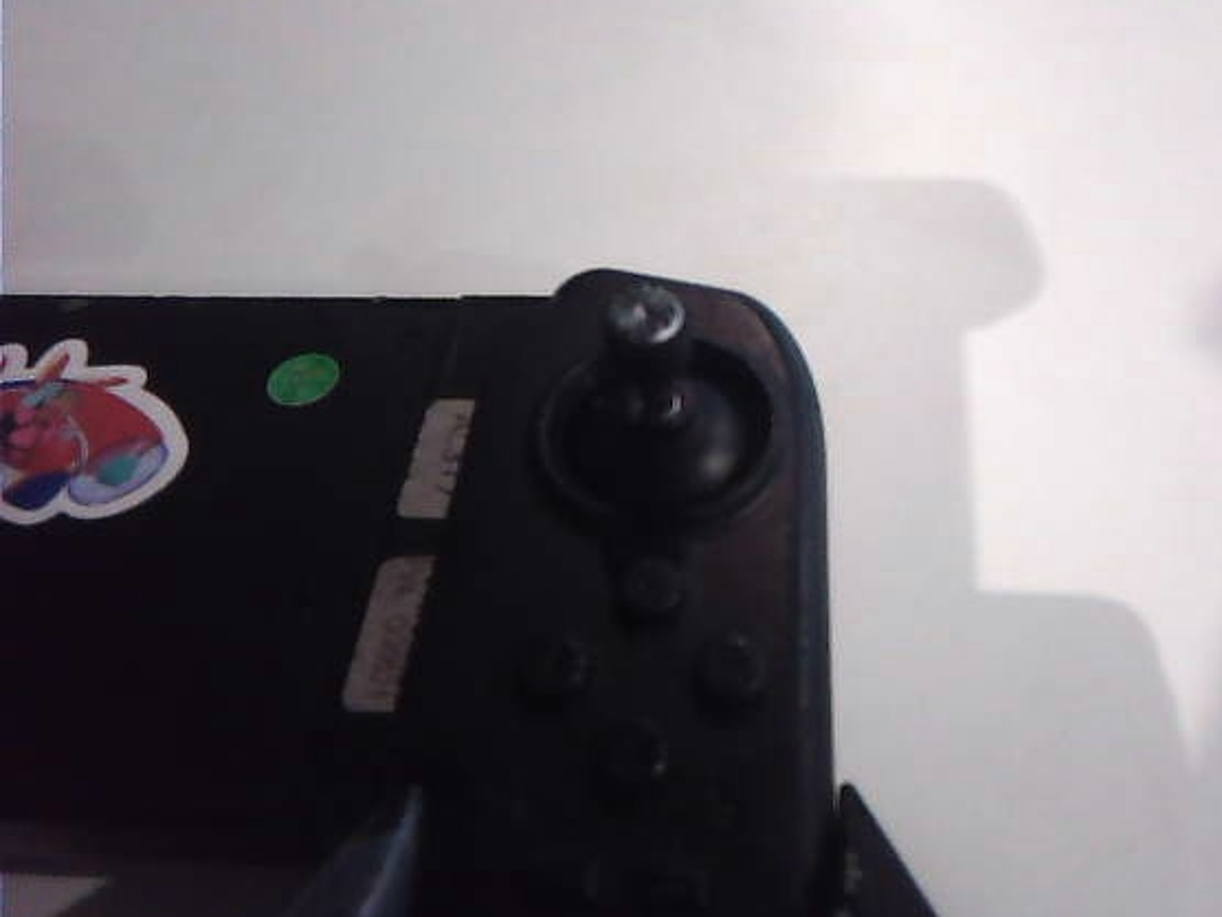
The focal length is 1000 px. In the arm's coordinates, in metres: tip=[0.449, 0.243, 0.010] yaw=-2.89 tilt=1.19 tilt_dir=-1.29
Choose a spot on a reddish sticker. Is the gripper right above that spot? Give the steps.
Reddish sticker: pixel (91, 445)
Going straight down, the gripper lands at: (622, 799)
Error right in the image: about -0.079 m
Error up in the image: about 0.049 m
Image right, in the arm's axes = (cos(yaw), sin(yaw)) = (cos(-2.89), sin(-2.89)) = (-0.969, -0.249)
Image up, in the arm's axes = (-sin(yaw), cos(yaw)) = (0.249, -0.969)
Move = error right * image right + error up * image up = -0.079 * (-0.969, -0.249) + 0.049 * (0.249, -0.969) = (0.089, -0.028) m
Target = tip + move = (0.449, 0.243) + (0.089, -0.028) = (0.538, 0.215) m
Length of the move = sqrt(0.089^2 + (-0.028)^2) = 0.093 m
Lined up (within 0.02 m)? 0.093 >= 0.02, so no
